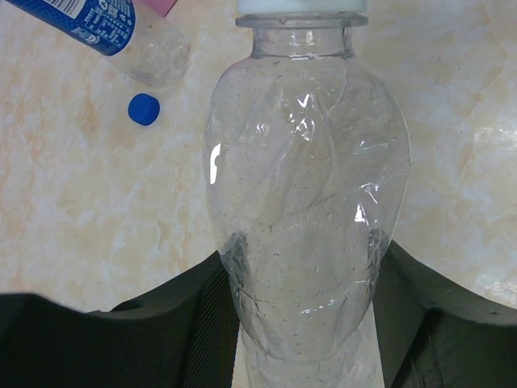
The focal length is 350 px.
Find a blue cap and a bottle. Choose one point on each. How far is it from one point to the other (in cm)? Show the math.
Blue cap: pixel (144, 105), depth ≈ 33.7 cm
Bottle: pixel (115, 26), depth ≈ 26.6 cm
Gap in the image plane ≈ 4.4 cm
Depth gap = 33.7 − 26.6 = 7.1 cm
Total distance = √(gap in the image plane² + depth gap²) = √(4.4² + 7.1²) = 8.4 cm
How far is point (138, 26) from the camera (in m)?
0.282
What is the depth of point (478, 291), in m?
0.217
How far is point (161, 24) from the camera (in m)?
0.308
